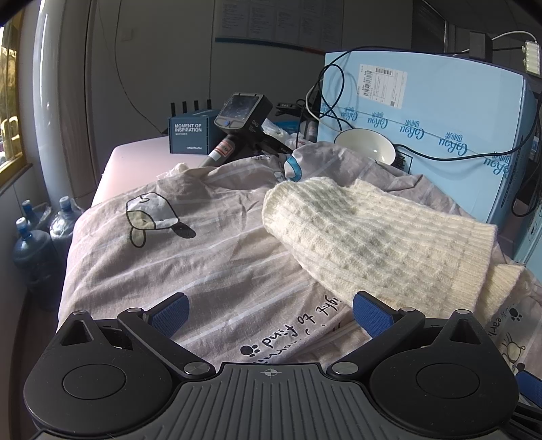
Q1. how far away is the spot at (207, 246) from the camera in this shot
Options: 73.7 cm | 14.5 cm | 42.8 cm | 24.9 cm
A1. 24.9 cm

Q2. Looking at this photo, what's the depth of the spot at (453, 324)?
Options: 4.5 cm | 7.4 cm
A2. 7.4 cm

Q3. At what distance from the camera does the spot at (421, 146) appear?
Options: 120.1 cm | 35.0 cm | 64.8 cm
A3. 35.0 cm

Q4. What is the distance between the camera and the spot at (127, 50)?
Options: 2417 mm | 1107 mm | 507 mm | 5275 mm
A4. 1107 mm

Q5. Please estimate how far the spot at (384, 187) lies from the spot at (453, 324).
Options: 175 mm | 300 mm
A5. 300 mm

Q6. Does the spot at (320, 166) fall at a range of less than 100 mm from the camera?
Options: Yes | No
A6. No

